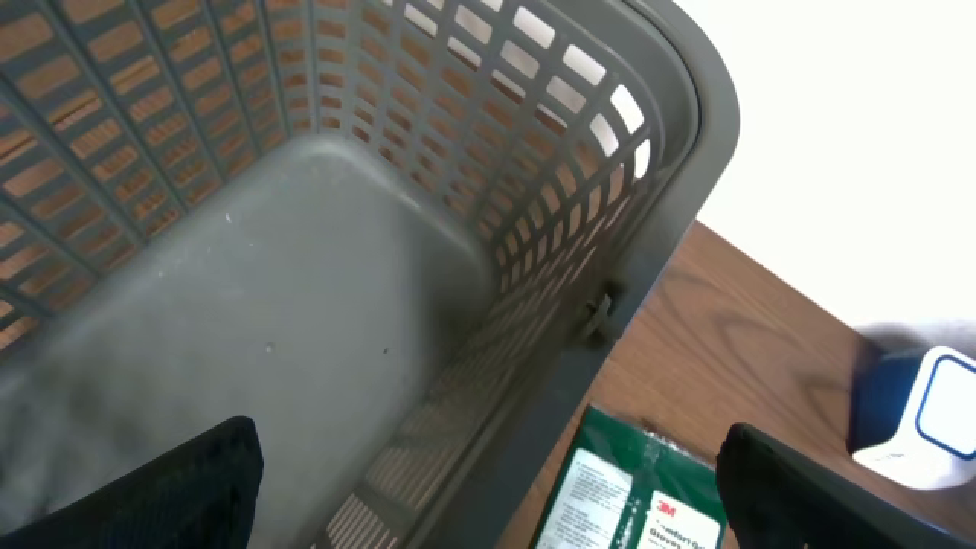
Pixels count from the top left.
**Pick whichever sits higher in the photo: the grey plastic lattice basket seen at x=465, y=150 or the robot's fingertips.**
The grey plastic lattice basket seen at x=465, y=150.

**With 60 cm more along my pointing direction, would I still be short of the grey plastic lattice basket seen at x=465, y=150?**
Nope.

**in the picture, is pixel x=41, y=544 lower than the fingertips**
Yep.

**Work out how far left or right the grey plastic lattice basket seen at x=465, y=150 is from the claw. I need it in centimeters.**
left 2.0

